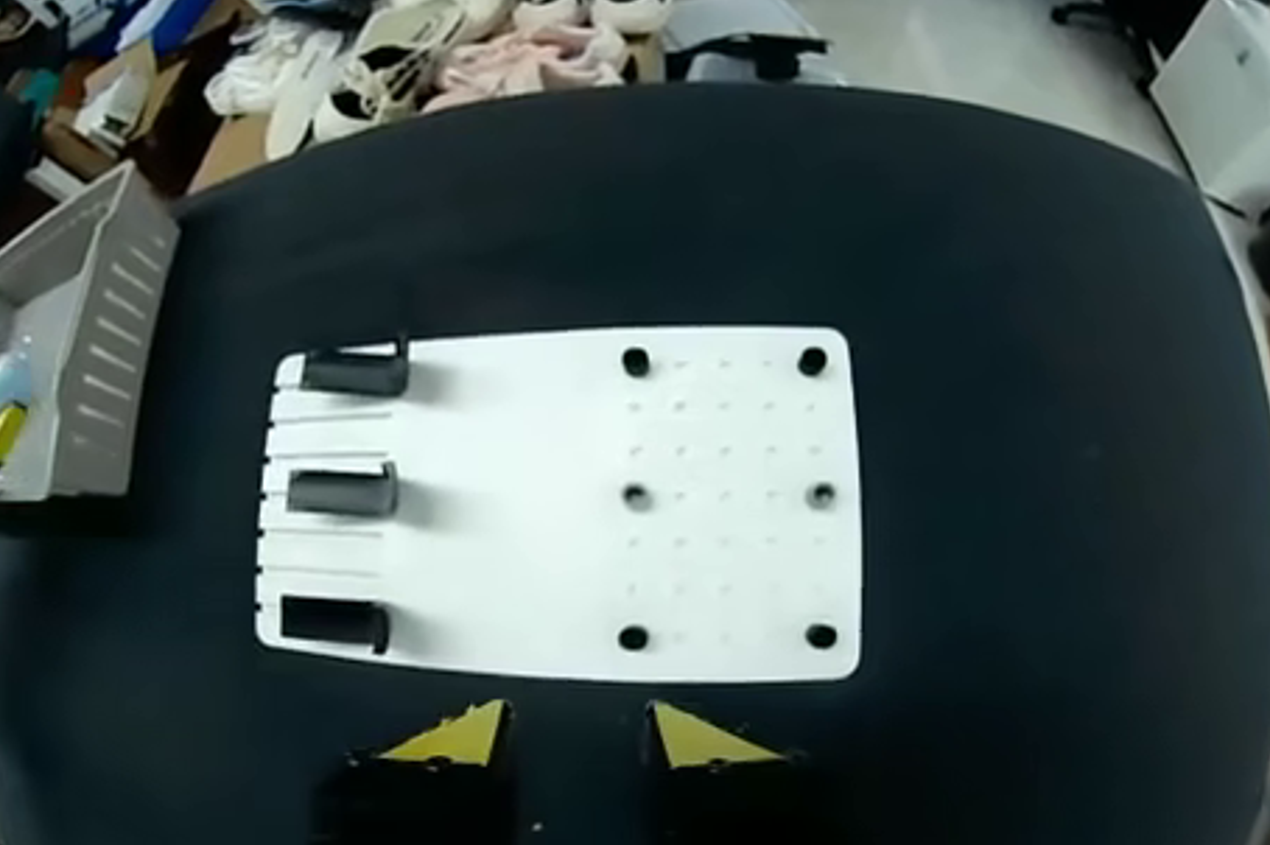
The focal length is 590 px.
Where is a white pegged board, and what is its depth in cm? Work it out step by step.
Pixel: (737, 507)
Edges: (558, 334), (558, 678)
Span in pixels = 678 − 334 = 344 px
True span ≈ 15.8 cm
Distance = focal length × true span / span in pixels = 590 × 15.8 / 344 = 27.1 cm
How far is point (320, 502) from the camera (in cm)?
25.6
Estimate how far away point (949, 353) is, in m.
0.247
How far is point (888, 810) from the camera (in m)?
0.219
